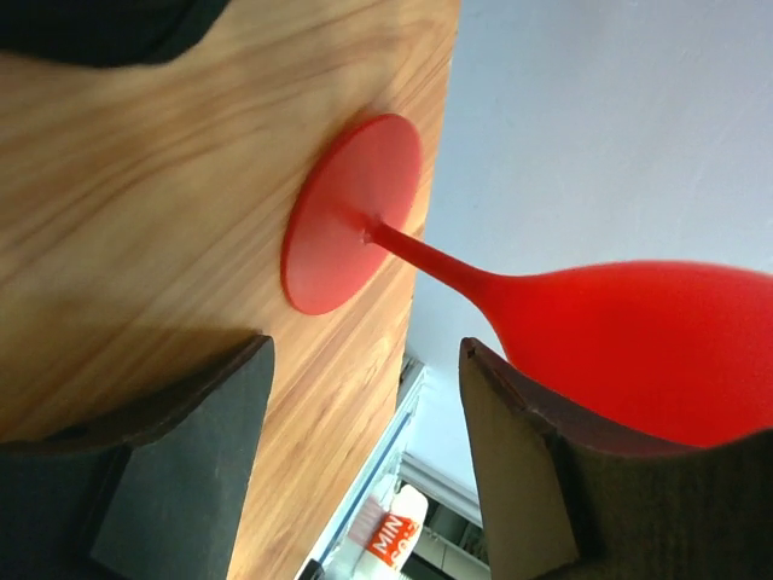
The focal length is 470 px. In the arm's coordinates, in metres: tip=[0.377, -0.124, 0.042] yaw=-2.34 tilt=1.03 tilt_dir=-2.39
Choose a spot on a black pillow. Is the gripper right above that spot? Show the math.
Black pillow: pixel (94, 33)
Going straight down, the gripper lands at: (291, 310)
Error right in the image ≈ -0.029 m
Error up in the image ≈ 0.103 m
Image right, in the arm's axes = (cos(yaw), sin(yaw)) = (cos(-2.34), sin(-2.34)) = (-0.696, -0.718)
Image up, in the arm's axes = (-sin(yaw), cos(yaw)) = (0.718, -0.696)
Move = error right × image right + error up × image up = -0.029 × (-0.696, -0.718) + 0.103 × (0.718, -0.696) = (0.094, -0.051) m
Goal = tip + move = (0.377, -0.124) + (0.094, -0.051) = (0.471, -0.175) m
Length of the move = √(0.094² + (-0.051)²) = 0.107 m
Lined up (within 0.02 m)? 0.107 ≥ 0.02, so no
